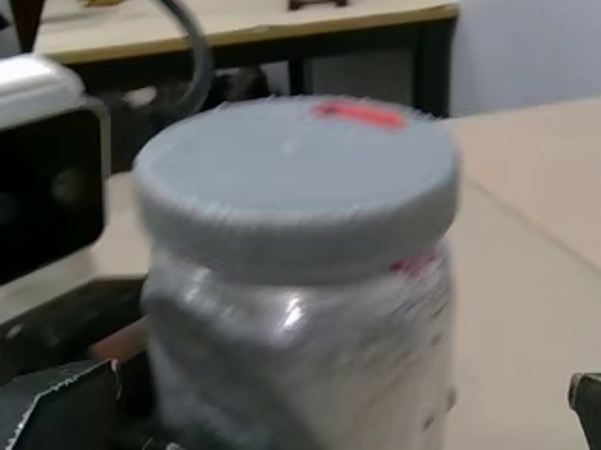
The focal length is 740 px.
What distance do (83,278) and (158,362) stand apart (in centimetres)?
6.3

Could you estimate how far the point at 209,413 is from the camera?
0.415ft

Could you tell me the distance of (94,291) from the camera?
189 mm

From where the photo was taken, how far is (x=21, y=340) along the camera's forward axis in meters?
0.172

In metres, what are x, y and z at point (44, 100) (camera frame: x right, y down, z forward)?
(-0.058, -0.028, 0.170)

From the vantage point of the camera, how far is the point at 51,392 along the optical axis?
0.077m

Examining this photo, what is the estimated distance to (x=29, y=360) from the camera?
17.0 centimetres

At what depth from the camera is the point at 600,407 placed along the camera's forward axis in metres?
0.096

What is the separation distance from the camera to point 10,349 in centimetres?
17.2

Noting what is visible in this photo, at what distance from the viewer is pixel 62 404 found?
78 mm

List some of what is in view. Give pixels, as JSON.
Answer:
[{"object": "lid", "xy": [295, 180]}]

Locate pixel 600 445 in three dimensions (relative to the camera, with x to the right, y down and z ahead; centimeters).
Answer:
(4.0, 2.9, 9.6)
